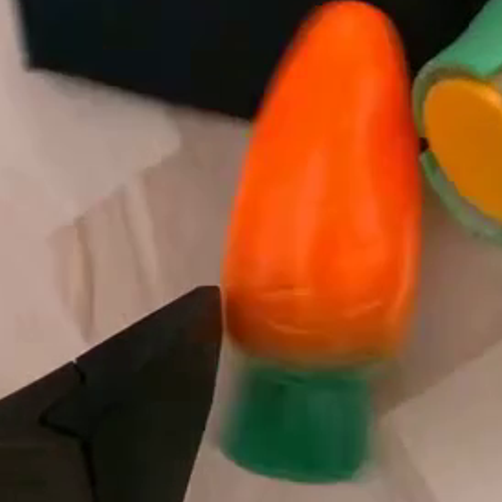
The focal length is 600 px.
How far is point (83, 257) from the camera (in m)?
0.144
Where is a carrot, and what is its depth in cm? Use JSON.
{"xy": [317, 229], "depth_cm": 10.3}
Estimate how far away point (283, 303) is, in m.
0.103
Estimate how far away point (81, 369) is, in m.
0.071
